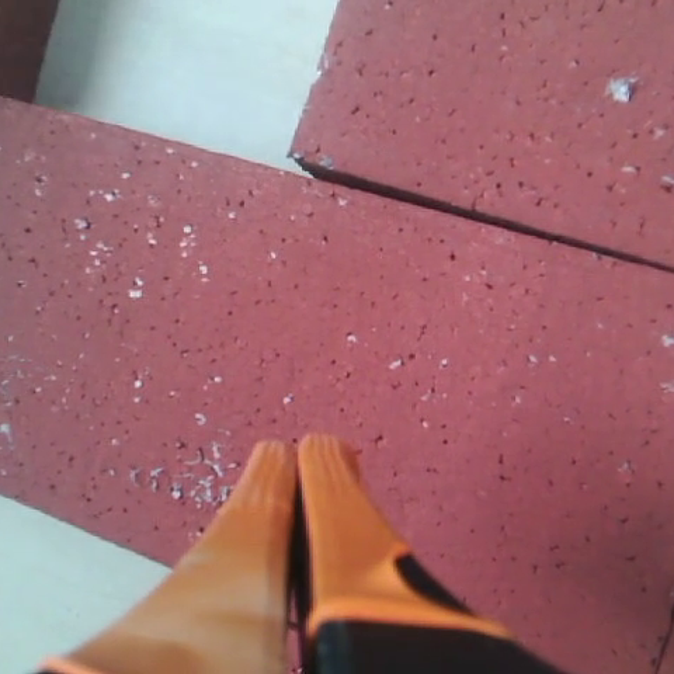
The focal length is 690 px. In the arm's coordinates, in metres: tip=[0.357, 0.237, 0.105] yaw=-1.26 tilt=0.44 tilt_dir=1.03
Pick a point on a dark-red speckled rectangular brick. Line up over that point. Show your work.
Dark-red speckled rectangular brick: at (142, 305)
Where the gripper would land: (373, 419)
Gap right in the image: about -0.070 m
Gap up in the image: about 0.029 m
Image right, in the arm's axes = (cos(yaw), sin(yaw)) = (cos(-1.26), sin(-1.26)) = (0.306, -0.952)
Image up, in the arm's axes = (-sin(yaw), cos(yaw)) = (0.952, 0.306)
Move = gap right * image right + gap up * image up = -0.070 * (0.306, -0.952) + 0.029 * (0.952, 0.306) = (0.006, 0.076) m
Target = tip + move = (0.357, 0.237) + (0.006, 0.076) = (0.363, 0.313) m
Length of the move = sqrt(0.006^2 + 0.076^2) = 0.076 m
Lined up already (within 0.02 m)? 0.076 >= 0.02, so no
